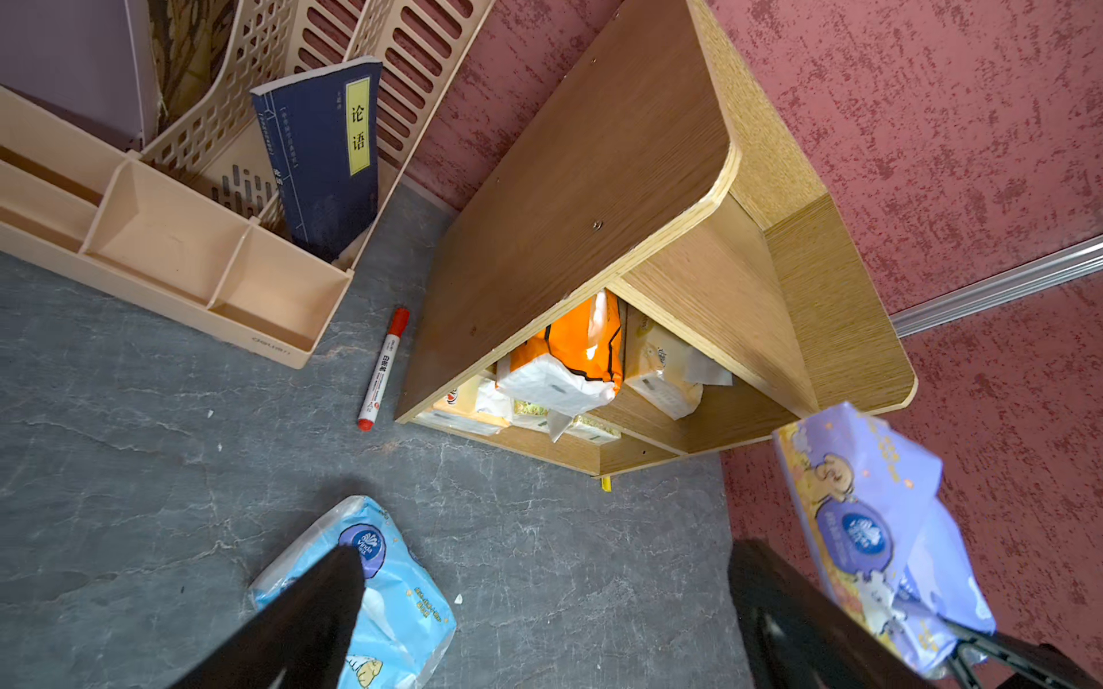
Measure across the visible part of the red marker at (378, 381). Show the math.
Actual size ≈ 14.4 cm
Edges: (362, 430), (404, 308)
Size in the image = √((404 - 362)² + (430 - 308)²) = 129 px
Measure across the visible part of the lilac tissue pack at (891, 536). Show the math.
Actual size ≈ 9.5 cm
Edges: (816, 562), (950, 516)
Size in the image = √((950 - 816)² + (562 - 516)²) = 142 px
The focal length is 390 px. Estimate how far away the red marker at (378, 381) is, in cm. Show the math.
Distance from the camera = focal length × actual size / size in the image = 390 × 14.4 / 129 = 43.5 cm
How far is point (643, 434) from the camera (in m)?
0.440
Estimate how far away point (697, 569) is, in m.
0.686
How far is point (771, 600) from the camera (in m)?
0.079
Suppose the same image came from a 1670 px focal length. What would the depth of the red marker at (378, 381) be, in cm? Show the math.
Distance from the camera = focal length × actual size / size in the image = 1670 × 14.4 / 129 = 186.4 cm
